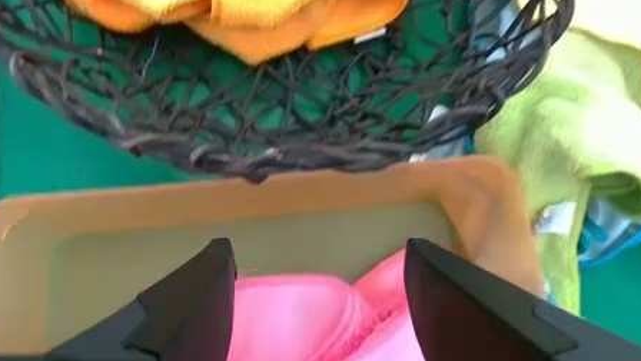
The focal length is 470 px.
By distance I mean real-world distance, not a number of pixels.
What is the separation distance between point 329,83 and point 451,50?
0.078m

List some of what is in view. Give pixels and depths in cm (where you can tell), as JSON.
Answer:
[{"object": "pink cloth", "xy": [316, 351], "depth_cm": 25.4}, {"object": "tan tray", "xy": [226, 229]}]

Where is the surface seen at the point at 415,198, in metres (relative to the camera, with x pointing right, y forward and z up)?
(0.058, 0.293, -0.011)

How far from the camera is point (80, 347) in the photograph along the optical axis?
2.26 inches

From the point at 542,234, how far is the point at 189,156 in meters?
0.198

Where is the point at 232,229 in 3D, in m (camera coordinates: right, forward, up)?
(-0.053, 0.273, -0.029)

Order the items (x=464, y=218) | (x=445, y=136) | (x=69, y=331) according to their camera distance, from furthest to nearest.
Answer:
(x=464, y=218)
(x=69, y=331)
(x=445, y=136)

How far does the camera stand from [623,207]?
246 millimetres

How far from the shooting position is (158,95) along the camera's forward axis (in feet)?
0.870

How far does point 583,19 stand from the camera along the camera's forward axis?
29.6cm

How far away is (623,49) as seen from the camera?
290 mm

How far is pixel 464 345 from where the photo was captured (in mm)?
84

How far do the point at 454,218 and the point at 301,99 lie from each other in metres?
0.121

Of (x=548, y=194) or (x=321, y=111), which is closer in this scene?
(x=548, y=194)

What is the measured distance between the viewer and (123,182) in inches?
10.67

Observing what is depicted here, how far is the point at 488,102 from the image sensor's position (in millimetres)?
197

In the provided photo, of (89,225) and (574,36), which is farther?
(574,36)

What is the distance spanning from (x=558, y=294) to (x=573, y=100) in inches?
4.25
